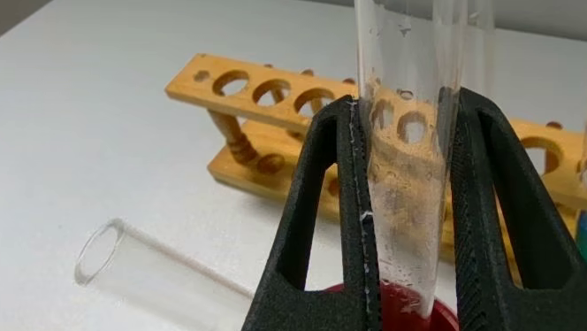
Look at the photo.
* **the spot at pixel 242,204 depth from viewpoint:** 39.2 centimeters
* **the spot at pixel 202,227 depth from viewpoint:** 38.8 centimeters
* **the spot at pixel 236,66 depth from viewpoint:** 34.5 centimeters
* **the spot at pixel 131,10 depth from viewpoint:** 63.6 centimeters
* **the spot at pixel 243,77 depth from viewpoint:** 34.4 centimeters
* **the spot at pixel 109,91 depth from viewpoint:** 53.3 centimeters
